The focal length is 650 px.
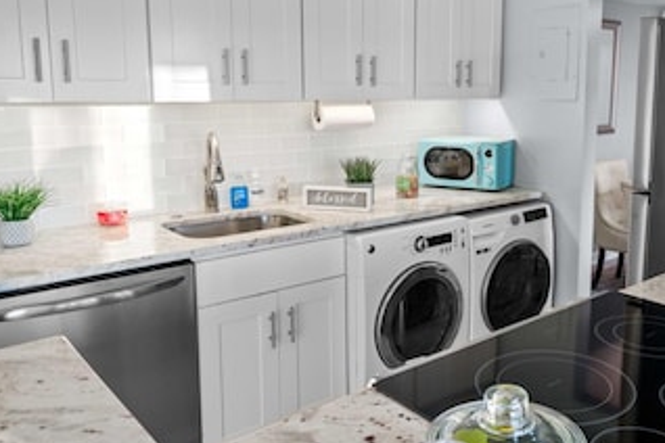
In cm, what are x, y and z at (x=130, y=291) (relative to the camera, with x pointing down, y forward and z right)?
(22, 234, -64)

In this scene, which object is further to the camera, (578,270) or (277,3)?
(578,270)

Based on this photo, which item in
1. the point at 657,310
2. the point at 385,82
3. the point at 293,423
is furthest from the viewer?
the point at 385,82

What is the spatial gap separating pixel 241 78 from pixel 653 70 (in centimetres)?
170

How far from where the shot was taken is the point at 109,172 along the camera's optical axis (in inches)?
117

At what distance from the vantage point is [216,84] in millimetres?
2838

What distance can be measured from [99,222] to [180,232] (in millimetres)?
310

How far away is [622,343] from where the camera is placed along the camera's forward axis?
1349 millimetres

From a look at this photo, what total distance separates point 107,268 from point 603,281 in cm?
383

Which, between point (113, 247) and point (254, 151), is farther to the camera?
point (254, 151)

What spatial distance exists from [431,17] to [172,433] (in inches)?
90.8

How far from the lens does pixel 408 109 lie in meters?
3.85

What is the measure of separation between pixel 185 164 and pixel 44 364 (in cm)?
204

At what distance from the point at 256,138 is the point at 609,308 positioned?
7.04 ft

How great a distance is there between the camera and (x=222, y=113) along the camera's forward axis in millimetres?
3200

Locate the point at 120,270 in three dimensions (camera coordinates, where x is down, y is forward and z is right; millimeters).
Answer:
(154, 2374, -683)

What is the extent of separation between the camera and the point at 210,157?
3.14 m

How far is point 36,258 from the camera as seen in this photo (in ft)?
7.97

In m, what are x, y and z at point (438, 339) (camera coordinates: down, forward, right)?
(0.58, 3.22, 0.53)

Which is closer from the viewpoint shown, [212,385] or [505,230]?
[212,385]

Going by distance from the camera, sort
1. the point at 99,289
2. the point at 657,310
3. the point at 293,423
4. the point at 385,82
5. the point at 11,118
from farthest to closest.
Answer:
the point at 385,82 → the point at 11,118 → the point at 99,289 → the point at 657,310 → the point at 293,423

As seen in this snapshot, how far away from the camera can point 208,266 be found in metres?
2.51

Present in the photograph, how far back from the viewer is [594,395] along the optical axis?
1149 mm
